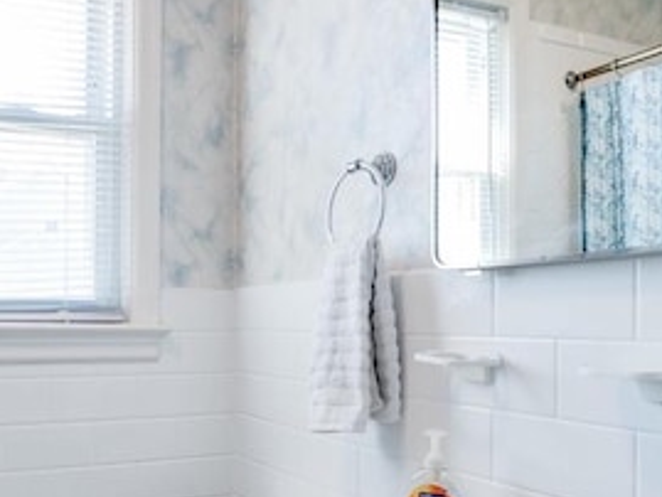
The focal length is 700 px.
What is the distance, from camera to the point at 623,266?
0.95 meters

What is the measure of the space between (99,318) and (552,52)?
1072 millimetres

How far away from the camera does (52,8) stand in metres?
1.60

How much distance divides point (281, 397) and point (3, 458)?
64 centimetres

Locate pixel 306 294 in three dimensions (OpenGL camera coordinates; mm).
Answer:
(-61, -100, -1498)

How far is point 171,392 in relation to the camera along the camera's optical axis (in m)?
1.64

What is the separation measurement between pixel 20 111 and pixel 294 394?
0.90m

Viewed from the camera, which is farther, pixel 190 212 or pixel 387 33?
pixel 190 212

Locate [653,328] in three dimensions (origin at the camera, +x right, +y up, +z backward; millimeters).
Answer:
(369, -101, -910)

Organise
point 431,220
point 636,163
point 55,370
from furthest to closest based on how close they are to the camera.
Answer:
point 55,370 > point 431,220 > point 636,163

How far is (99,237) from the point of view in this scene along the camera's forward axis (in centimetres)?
162

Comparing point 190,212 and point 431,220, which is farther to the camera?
point 190,212

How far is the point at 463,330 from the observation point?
115 centimetres

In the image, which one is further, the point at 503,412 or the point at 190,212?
the point at 190,212

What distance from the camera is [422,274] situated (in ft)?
4.04

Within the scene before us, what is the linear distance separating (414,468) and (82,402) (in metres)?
0.77

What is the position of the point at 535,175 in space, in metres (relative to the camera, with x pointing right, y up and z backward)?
(0.27, 0.10, -1.07)

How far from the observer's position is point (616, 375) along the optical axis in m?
0.86

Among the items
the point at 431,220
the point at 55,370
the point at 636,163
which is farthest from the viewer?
the point at 55,370

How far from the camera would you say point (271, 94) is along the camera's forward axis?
1.68m

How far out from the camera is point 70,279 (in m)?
1.56

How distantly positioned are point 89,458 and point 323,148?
2.86 feet

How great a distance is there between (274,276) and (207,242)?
229 mm
